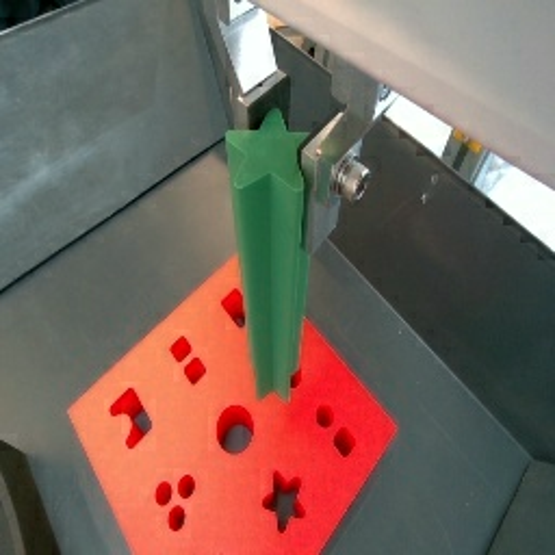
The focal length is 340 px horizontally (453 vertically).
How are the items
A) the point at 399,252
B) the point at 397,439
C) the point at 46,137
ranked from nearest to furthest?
the point at 397,439 → the point at 399,252 → the point at 46,137

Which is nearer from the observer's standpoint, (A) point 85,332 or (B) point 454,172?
(B) point 454,172

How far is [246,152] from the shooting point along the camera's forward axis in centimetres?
13.0

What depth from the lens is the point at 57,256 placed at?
18.41 inches

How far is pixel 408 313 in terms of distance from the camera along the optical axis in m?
0.430

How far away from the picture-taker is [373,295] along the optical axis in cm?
45.5

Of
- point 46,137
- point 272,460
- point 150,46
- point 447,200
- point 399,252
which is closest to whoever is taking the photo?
point 272,460

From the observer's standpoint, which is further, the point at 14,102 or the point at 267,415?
the point at 14,102

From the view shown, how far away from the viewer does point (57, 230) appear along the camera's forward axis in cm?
46.5

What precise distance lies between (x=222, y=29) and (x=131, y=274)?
1.273ft

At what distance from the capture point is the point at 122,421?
0.326m

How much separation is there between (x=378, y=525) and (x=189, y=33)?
54.2 cm

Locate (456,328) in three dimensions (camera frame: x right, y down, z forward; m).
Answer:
(0.213, 0.044, 0.387)

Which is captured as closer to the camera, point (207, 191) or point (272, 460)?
point (272, 460)

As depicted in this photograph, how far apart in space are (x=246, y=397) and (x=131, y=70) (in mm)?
377

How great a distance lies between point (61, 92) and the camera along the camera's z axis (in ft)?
1.433

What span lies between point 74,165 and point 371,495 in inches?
19.29

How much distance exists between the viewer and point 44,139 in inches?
17.59

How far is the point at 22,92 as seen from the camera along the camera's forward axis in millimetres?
416

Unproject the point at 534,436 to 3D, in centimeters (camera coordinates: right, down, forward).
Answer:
(28.3, 12.9, 36.0)

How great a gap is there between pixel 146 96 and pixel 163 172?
3.38 inches

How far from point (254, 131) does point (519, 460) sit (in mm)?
412

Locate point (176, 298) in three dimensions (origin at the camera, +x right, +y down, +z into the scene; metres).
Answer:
(-0.124, 0.021, 0.445)
